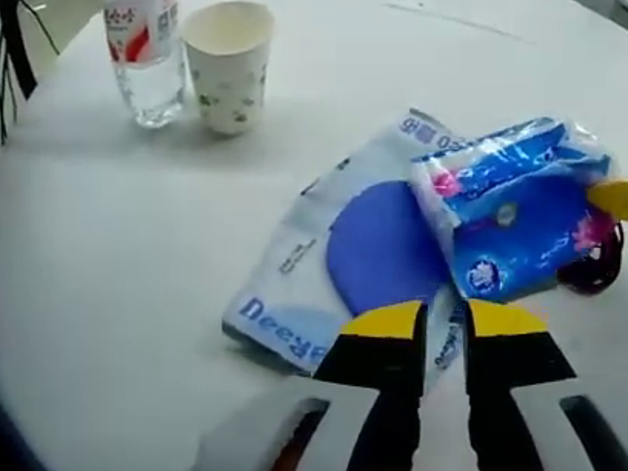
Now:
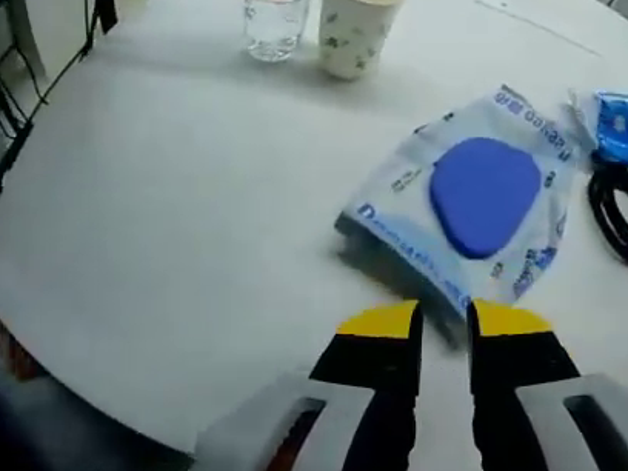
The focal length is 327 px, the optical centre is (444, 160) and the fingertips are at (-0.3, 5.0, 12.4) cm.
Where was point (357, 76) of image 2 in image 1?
[241, 130]
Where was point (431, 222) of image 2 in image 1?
[332, 303]
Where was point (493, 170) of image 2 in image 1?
[399, 222]
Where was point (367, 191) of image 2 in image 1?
[252, 281]
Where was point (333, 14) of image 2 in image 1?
[196, 71]
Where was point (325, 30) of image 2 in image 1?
[196, 86]
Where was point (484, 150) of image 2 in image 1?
[387, 198]
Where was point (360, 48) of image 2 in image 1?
[234, 102]
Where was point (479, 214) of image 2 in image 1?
[385, 284]
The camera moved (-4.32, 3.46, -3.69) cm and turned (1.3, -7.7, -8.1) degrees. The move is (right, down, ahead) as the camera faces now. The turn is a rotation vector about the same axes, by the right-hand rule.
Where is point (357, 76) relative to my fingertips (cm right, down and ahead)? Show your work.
Match in image 1: (241, 130)
Lens distortion: too large to triangulate
Depth by eye ≈ 26.1 cm
Right of the camera ≈ -7.3 cm
Down from the camera ≈ -7.0 cm
From the fingertips = (right, down, depth) - fingertips = (-7.3, -7.0, 26.1) - (-0.3, 5.0, 12.4) = (-7.0, -12.0, 13.7) cm
If I closed now, would that point be between the fingertips? no
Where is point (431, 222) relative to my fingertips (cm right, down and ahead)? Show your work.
Match in image 1: (332, 303)
Lens distortion: too large to triangulate
Depth by eye ≈ 20.3 cm
Right of the camera = (x - centre x) * depth / focal length = (431 - 444) * 20.3 / 327 = -0.8 cm
Down from the camera = (y - centre y) * depth / focal length = (222 - 160) * 20.3 / 327 = 3.8 cm
From the fingertips = (right, down, depth) - fingertips = (-0.8, 3.8, 20.3) - (-0.3, 5.0, 12.4) = (-0.5, -1.2, 7.9) cm
If I closed now, would that point be between the fingertips? no
